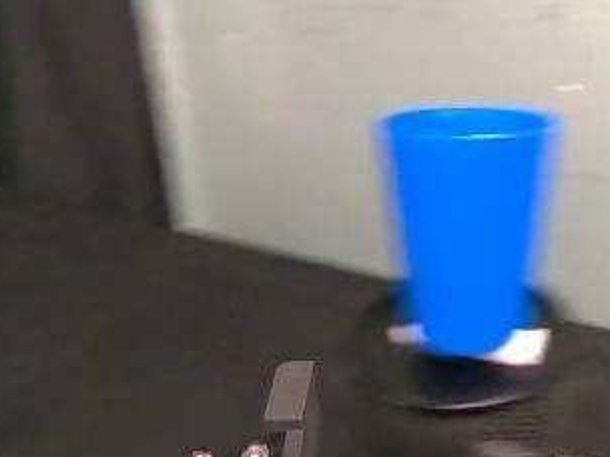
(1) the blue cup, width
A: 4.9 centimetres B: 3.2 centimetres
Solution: A
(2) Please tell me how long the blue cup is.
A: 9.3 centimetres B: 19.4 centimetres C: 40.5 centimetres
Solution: A
